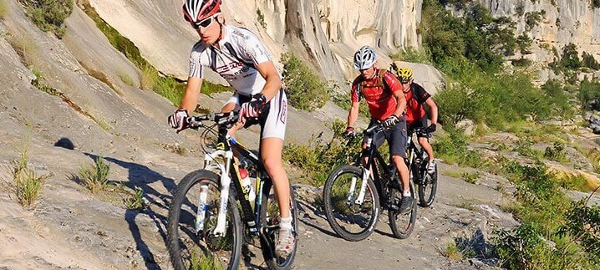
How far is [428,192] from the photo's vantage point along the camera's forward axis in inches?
399

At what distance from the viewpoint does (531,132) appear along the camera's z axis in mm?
34238

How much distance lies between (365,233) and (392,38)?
41120 millimetres

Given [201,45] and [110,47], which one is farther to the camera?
[110,47]

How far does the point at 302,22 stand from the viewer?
28.5 meters

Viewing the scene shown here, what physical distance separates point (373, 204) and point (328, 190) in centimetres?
58

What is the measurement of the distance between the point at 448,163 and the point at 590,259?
31.1 feet

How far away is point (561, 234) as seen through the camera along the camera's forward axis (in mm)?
8476

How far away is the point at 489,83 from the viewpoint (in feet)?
128

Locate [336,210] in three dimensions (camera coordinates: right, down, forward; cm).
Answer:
(37, 77, 716)

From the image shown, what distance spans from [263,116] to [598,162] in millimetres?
25077

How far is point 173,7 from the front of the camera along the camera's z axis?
17.9 meters

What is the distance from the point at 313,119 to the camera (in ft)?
59.4

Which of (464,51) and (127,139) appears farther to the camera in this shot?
(464,51)

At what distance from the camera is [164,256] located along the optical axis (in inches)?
188

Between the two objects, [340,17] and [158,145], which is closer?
[158,145]

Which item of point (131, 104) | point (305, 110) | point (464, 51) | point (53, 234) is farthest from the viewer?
point (464, 51)

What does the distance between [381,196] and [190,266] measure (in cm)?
346

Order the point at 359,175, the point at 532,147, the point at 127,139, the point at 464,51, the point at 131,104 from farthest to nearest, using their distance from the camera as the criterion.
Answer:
the point at 464,51
the point at 532,147
the point at 131,104
the point at 127,139
the point at 359,175

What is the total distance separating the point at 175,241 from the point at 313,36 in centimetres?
2596

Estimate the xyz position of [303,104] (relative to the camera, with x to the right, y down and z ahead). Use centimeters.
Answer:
(10, -85, 1917)

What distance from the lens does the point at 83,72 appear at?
1103cm

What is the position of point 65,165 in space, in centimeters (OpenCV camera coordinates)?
(-220, 29, 665)
